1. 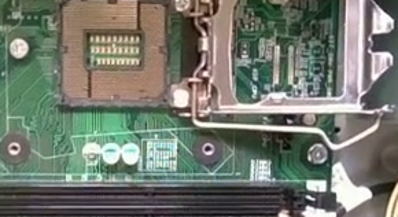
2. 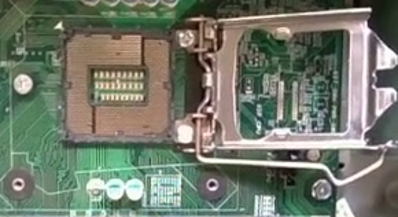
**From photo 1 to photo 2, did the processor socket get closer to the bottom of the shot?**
yes

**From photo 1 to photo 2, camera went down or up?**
up

